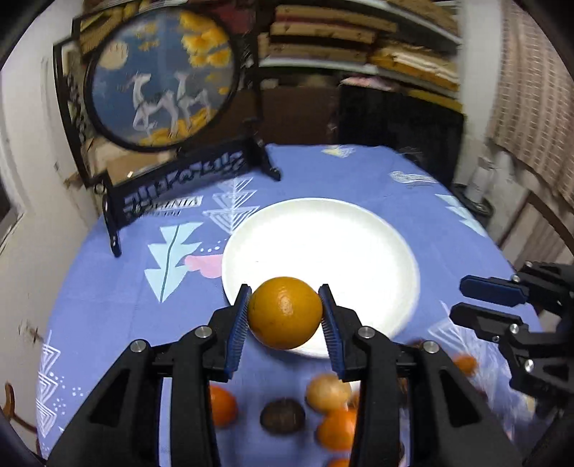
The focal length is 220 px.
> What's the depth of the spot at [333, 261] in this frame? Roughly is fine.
Approximately 30 cm.
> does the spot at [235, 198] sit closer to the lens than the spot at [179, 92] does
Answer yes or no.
No.
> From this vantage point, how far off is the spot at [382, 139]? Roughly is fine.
Approximately 106 cm.
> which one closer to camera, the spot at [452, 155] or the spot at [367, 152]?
The spot at [367, 152].
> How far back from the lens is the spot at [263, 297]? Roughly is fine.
Approximately 10 cm.
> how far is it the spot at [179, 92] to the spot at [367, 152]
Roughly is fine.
Approximately 54 cm.
